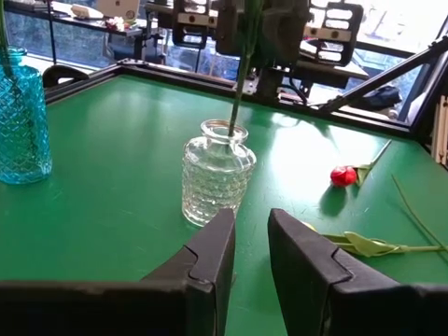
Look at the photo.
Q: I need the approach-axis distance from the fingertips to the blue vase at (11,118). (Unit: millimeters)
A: around 198 millimeters
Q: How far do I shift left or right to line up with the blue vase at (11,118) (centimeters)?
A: left: 22.0 centimeters
